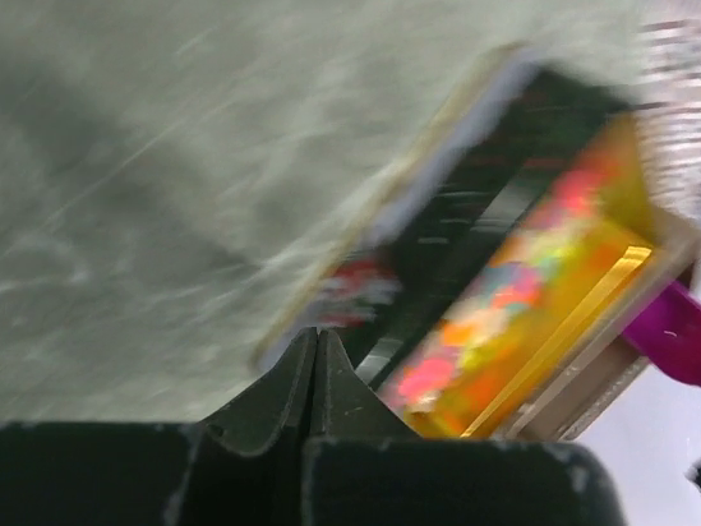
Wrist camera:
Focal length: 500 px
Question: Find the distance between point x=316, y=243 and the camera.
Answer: 7.5 inches, roughly.

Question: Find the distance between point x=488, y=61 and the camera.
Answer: 7.4 inches, roughly.

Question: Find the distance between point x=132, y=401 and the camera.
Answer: 7.1 inches, roughly.

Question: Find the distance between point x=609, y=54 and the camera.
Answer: 9.2 inches, roughly.

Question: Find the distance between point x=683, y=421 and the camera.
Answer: 30.5 inches, roughly.

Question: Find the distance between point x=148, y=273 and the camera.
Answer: 6.0 inches, roughly.

